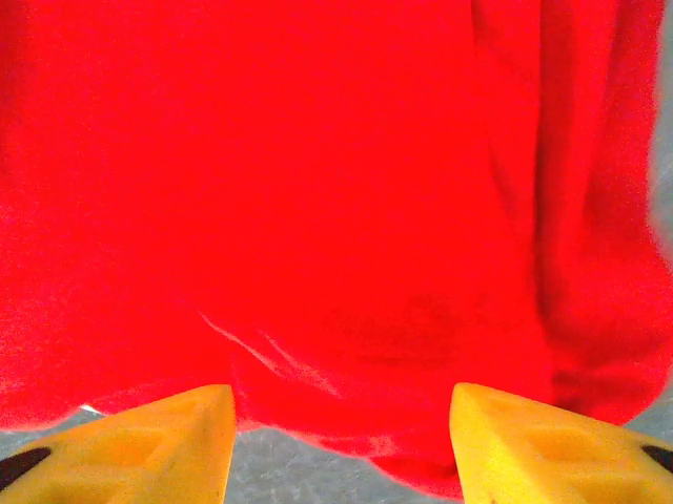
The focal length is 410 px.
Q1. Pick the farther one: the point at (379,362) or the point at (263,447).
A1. point at (263,447)

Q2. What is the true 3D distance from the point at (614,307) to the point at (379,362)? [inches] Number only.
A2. 3.4

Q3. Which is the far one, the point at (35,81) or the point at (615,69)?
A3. point at (35,81)

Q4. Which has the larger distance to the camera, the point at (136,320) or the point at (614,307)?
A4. point at (136,320)

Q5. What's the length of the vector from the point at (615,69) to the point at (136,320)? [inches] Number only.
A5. 7.8

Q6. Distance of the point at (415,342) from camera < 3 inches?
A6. no

